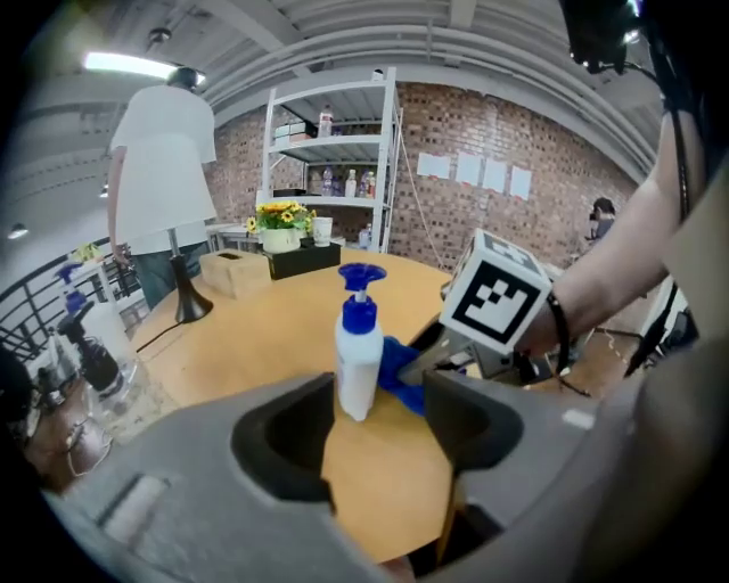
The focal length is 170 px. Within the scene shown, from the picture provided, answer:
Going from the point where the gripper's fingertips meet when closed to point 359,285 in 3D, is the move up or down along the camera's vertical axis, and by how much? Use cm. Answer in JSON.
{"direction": "up", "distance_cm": 5.5}

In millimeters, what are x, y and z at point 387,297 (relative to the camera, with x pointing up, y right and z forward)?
(-26, 41, 436)

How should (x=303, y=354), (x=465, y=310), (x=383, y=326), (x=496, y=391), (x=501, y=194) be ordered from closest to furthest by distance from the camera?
(x=496, y=391) → (x=465, y=310) → (x=303, y=354) → (x=383, y=326) → (x=501, y=194)

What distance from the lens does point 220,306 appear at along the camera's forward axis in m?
0.321

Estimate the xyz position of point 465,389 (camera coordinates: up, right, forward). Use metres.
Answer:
(-0.053, 0.048, 0.074)

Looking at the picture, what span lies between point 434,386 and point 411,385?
11.6 centimetres

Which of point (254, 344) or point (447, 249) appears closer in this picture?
point (254, 344)

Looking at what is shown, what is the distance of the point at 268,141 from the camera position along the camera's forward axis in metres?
0.959

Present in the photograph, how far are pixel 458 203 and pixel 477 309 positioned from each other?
1.663 m

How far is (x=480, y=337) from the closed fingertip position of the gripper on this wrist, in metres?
0.075

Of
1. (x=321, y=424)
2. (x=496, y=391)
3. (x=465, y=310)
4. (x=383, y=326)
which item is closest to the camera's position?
(x=496, y=391)

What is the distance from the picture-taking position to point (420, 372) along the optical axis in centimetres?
17.3

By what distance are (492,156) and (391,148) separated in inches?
37.15

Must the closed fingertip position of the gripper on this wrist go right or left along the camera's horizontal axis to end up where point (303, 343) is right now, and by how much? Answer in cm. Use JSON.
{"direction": "left", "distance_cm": 12.2}

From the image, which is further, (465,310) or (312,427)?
(465,310)

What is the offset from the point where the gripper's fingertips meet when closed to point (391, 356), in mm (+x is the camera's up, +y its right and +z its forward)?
(-34, 16, 95)

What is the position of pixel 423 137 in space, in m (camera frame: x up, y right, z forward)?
(1.363, 0.462, 1.219)

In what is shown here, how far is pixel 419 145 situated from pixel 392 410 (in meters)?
1.843

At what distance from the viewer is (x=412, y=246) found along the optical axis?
1639 millimetres

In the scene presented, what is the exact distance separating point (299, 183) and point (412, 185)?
48.42 inches

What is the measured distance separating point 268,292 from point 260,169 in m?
2.224

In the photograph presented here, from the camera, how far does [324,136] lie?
0.966m

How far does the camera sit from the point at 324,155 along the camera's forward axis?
123.0 centimetres

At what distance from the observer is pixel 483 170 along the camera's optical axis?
47.46 inches

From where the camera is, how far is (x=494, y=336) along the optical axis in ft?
0.354

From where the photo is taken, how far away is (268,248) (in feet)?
1.628

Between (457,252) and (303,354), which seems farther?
(457,252)
